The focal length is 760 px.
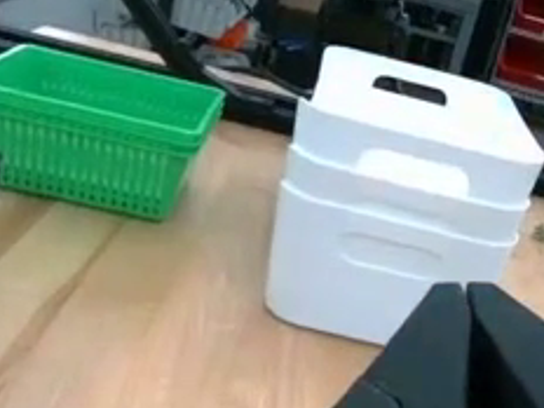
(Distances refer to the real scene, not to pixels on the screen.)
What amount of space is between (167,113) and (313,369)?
0.834ft

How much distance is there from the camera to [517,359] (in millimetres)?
77

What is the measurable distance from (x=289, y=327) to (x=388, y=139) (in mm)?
123

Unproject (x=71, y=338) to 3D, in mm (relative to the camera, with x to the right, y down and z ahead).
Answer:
(-94, 64, 385)

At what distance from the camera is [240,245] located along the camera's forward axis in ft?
1.664

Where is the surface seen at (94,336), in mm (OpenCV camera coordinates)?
(-84, 64, 390)

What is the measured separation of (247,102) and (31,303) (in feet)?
1.212

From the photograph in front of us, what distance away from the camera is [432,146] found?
37.3 centimetres

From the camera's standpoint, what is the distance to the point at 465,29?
3.824 metres

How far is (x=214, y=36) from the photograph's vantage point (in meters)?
2.847

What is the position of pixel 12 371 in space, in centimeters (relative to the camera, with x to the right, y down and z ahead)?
(-11.2, 7.4, 35.6)

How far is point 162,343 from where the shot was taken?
0.395m

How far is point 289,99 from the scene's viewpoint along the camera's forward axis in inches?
30.44

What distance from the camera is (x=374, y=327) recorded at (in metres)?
0.415

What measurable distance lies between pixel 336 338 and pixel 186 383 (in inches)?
3.71

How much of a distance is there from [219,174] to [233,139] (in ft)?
0.290

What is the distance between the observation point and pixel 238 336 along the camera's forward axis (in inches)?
16.19
